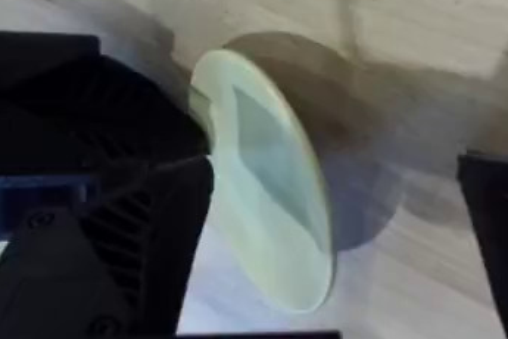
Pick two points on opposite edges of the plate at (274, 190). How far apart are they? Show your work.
True size ≈ 11.2 cm
Edges: (236, 52), (296, 313)
Apparent size = √((296 − 236)² + (313 − 52)²) = 268 px
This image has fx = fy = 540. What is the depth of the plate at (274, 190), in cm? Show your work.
Depth = focal length × true size / apparent size = 540 × 11.2 / 268 = 22.6 cm
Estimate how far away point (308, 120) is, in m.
0.235
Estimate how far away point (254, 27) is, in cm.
22.4
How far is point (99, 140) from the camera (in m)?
0.216
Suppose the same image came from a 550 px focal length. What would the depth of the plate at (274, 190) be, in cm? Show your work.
Depth = focal length × true size / apparent size = 550 × 11.2 / 268 = 23.0 cm
